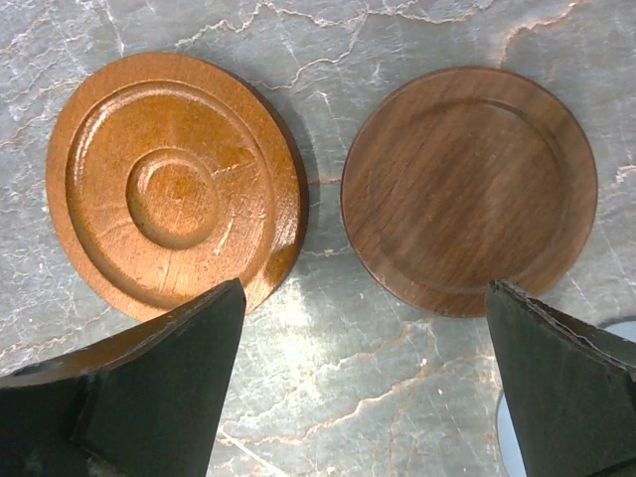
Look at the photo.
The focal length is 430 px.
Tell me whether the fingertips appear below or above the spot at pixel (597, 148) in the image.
Below.

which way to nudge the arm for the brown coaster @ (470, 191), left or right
Right.

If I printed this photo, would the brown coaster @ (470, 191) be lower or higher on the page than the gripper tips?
Higher.

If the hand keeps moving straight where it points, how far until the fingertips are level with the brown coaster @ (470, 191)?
Approx. 0.028 m.

